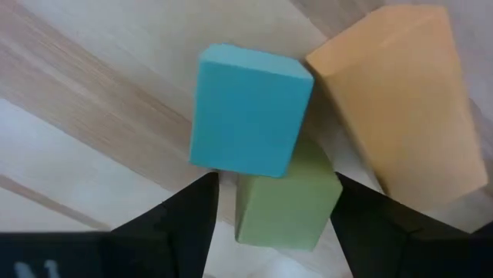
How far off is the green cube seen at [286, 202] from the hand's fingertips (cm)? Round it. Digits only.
3
